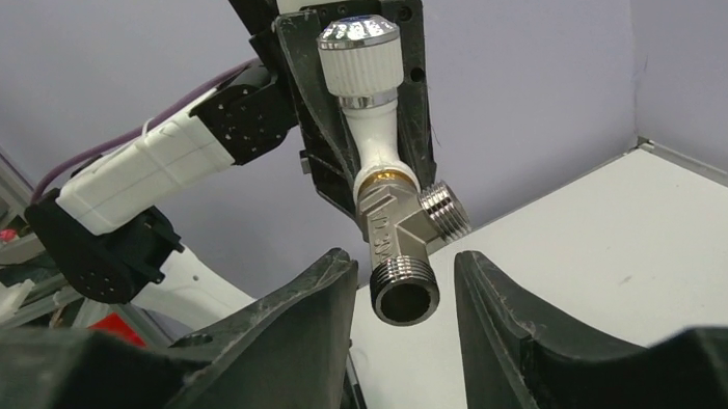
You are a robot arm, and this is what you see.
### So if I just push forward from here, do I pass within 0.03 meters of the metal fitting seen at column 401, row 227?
yes

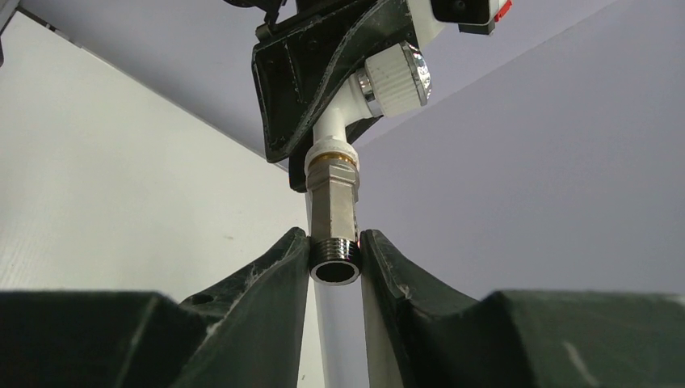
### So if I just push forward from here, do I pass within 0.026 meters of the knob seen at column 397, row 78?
no

